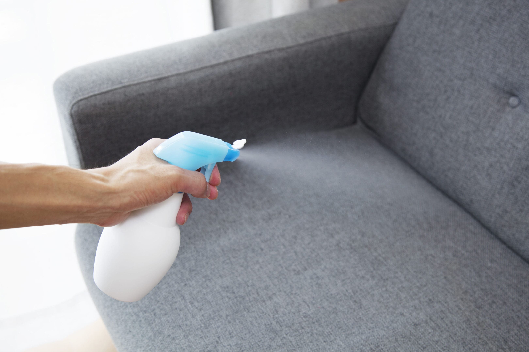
[request] Looking at this photo, what's the depth of the spray bottle? Tell me briefly.
[reply] Estimated at 0.636 m.
[request] Between the spot at pixel (453, 44) and the spray bottle located at (154, 224), what's the distance? Tell me briefly.
[reply] Around 0.539 m.
[request] How far is the spot at pixel (502, 256) to the spot at pixel (252, 71)? Tell me briefly.
[reply] Around 0.460 m.
[request] Tell me the distance from the camera to the spot at pixel (252, 71). Tell me briefly.
[reply] It's roughly 0.917 m from the lens.
[request] From where this photo was taken, how far away is the spot at pixel (502, 256)? Tell me briefly.
[reply] About 0.825 m.
